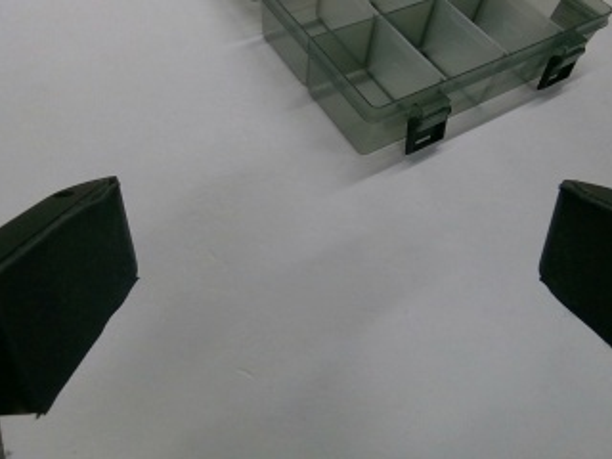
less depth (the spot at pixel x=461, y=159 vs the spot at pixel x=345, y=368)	The spot at pixel x=345, y=368.
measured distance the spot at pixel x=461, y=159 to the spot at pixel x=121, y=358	8.4 inches.
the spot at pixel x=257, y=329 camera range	7.5 inches.
